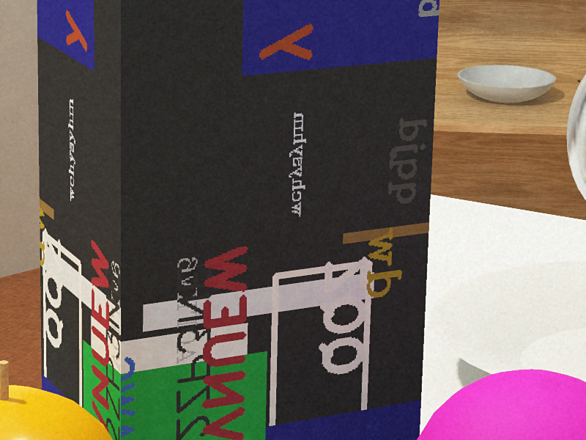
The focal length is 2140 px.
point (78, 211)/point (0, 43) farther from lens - point (0, 43)
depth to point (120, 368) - 580mm
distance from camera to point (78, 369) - 612mm
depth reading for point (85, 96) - 581mm
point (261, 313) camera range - 595mm
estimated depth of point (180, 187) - 573mm
